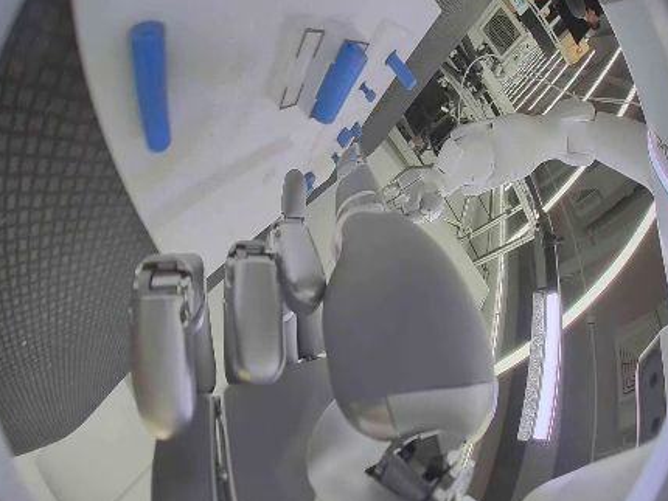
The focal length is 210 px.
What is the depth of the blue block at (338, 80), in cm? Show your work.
Real size ~ 6.4 cm
Opposite edges: (317, 118), (359, 44)
Size in the image = sqrt((359 - 317)**2 + (118 - 44)**2) = 85 px
Distance = focal length * real size / size in the image = 210 * 6.4 / 85 = 15.8 cm
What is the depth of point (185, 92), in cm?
8.8
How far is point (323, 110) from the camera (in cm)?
17.4
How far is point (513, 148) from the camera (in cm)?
30.1
